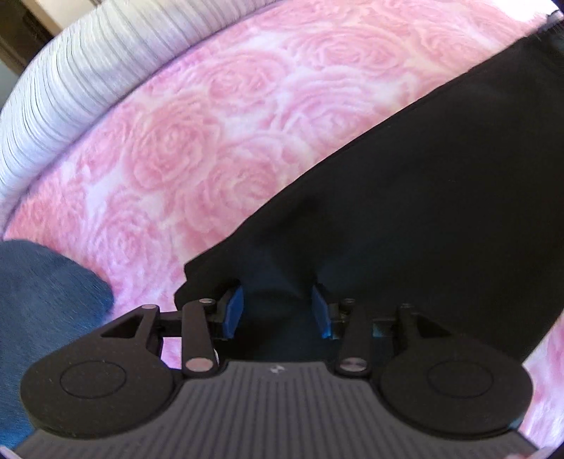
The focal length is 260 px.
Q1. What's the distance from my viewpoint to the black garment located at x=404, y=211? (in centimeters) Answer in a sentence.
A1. The black garment located at x=404, y=211 appears at a camera distance of 15.9 cm.

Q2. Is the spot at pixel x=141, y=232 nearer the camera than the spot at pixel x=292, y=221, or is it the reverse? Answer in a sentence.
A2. For the spot at pixel x=141, y=232 versus the spot at pixel x=292, y=221, closer to the camera is the spot at pixel x=292, y=221.

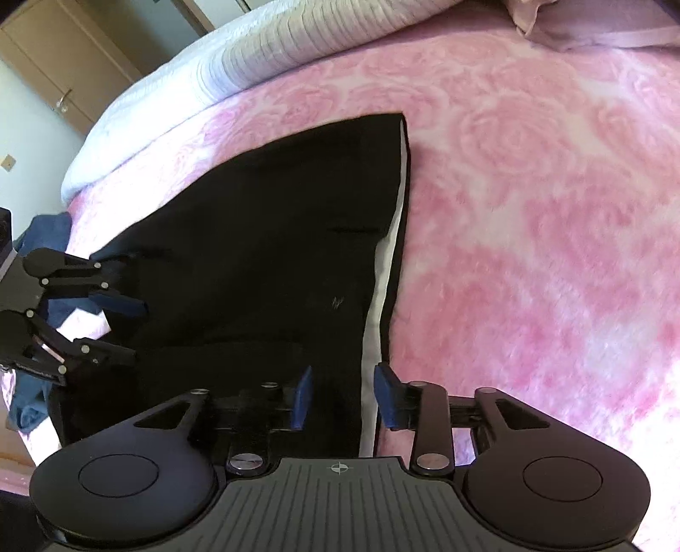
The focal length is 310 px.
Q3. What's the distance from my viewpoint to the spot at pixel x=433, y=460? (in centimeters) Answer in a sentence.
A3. The spot at pixel x=433, y=460 appears at a camera distance of 5.7 cm.

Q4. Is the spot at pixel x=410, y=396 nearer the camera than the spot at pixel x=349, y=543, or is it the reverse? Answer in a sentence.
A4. For the spot at pixel x=410, y=396 versus the spot at pixel x=349, y=543, closer to the camera is the spot at pixel x=349, y=543.

